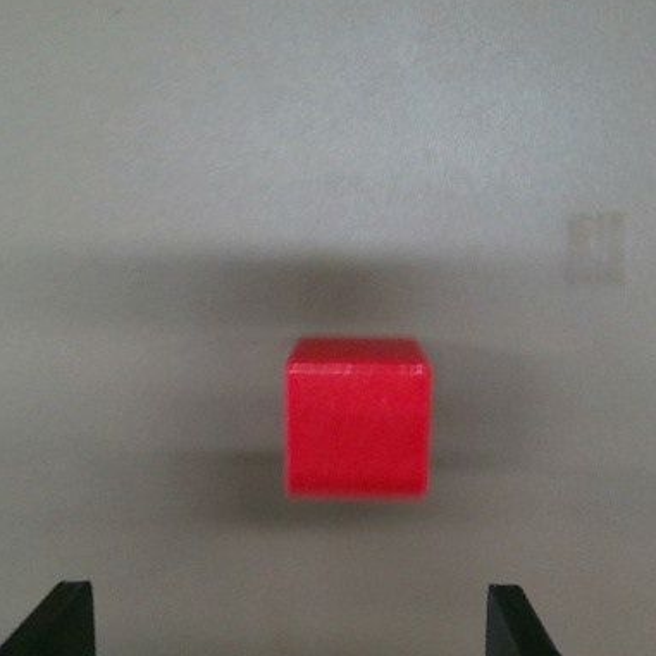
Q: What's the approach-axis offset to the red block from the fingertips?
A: 6cm
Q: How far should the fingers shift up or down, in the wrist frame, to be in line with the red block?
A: Up by 4cm
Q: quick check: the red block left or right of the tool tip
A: Right
